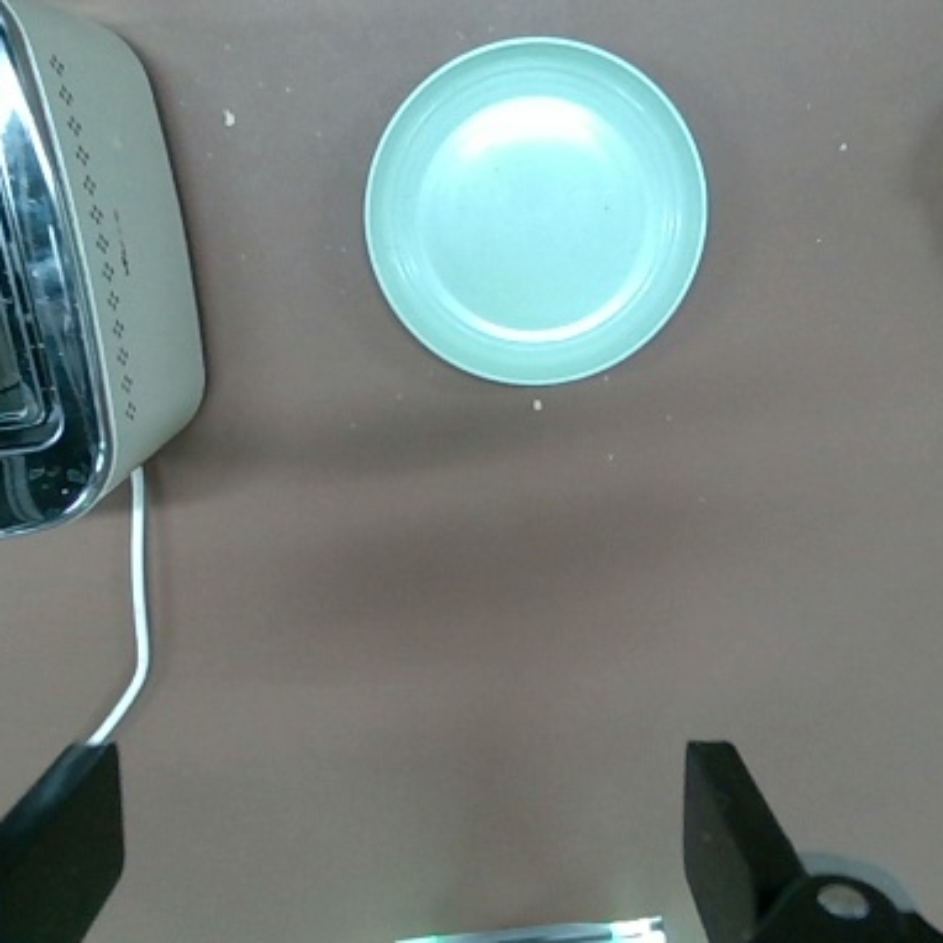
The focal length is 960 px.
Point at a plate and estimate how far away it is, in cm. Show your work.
Location: (539, 181)
Endpoints: (536, 38), (536, 383)
Size in pixels = 383 − 38 = 345 px
Physical size ≈ 19.9 cm
Depth = focal length × physical size ÷ size in pixels = 960 × 19.9 ÷ 345 = 55.4 cm
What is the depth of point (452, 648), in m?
0.640
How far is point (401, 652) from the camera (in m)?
0.641
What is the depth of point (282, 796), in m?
0.666
